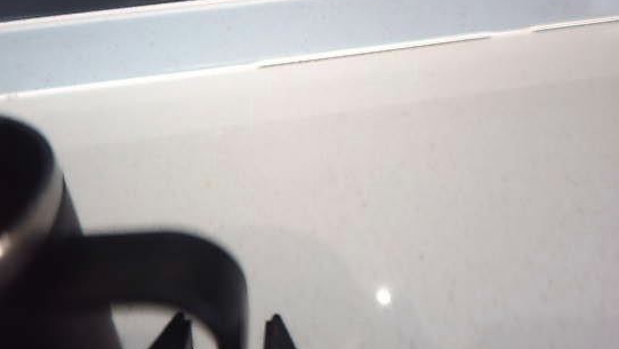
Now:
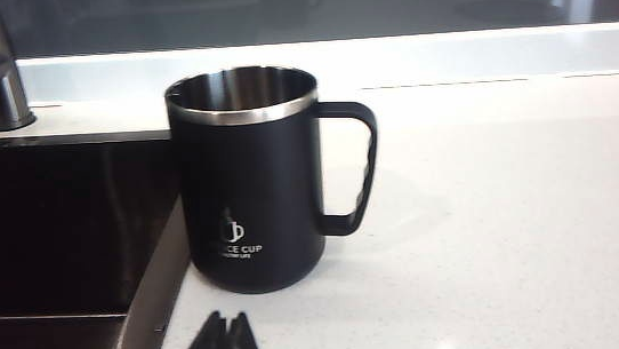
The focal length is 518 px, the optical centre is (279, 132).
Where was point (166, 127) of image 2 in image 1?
out of view
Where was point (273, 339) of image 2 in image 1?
out of view
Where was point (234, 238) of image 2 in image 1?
out of view
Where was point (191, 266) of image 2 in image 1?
out of view
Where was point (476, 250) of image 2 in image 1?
out of view
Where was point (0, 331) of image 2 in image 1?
out of view
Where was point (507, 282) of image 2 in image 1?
out of view
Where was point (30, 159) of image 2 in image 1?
out of view
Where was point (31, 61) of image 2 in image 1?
out of view
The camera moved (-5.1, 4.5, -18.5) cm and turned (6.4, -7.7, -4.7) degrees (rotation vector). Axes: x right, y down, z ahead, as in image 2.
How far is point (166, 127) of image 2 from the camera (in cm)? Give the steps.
In image 1: out of view, so can't triangulate
Depth: about 53.4 cm
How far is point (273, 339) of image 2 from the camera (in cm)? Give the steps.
In image 1: out of view, so can't triangulate
Depth: about 25.7 cm
